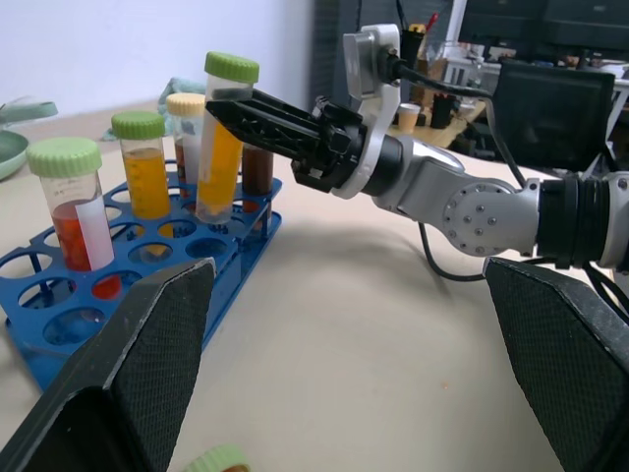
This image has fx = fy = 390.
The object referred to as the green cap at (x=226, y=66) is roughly 1.3 inches long.
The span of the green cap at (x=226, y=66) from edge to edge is 0.6 inches.
